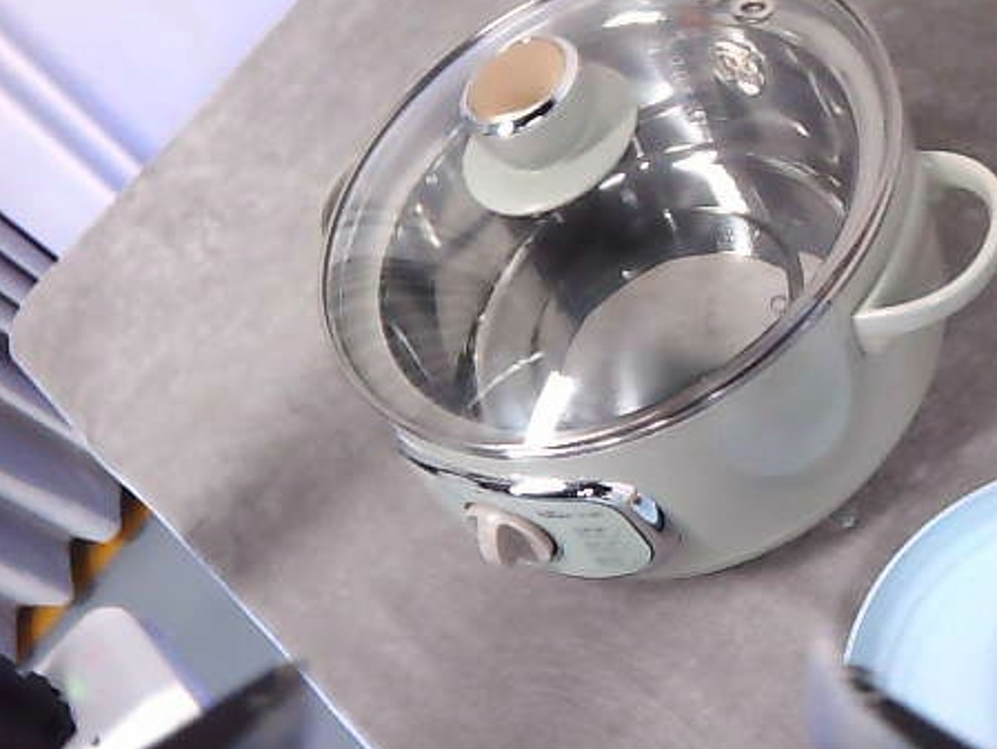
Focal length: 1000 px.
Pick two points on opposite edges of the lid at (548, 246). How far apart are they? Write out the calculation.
Physical size ≈ 23.8 cm
Edge pixels: (354, 377), (871, 32)
Size in pixels = √((871 − 354)² + (377 − 32)²) = 622 px
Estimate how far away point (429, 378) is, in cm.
44.1
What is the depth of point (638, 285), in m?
0.52
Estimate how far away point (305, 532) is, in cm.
55.1
